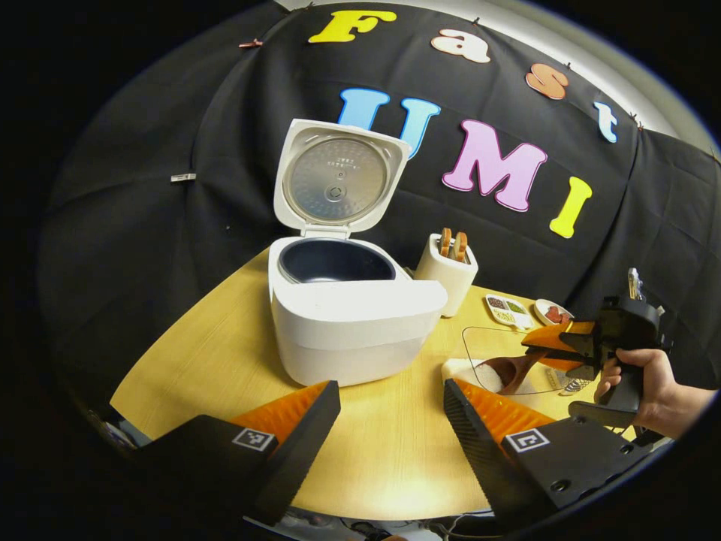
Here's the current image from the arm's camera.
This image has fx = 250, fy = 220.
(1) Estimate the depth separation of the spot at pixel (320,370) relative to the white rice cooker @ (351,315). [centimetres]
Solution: 4.0
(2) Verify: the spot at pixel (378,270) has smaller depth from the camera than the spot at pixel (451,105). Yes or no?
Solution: yes
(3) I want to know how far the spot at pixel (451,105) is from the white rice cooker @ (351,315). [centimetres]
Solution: 80.6
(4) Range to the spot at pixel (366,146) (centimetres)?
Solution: 38.6
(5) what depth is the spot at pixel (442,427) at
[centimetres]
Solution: 27.5
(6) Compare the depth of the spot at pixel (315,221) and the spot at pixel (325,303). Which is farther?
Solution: spot at pixel (315,221)
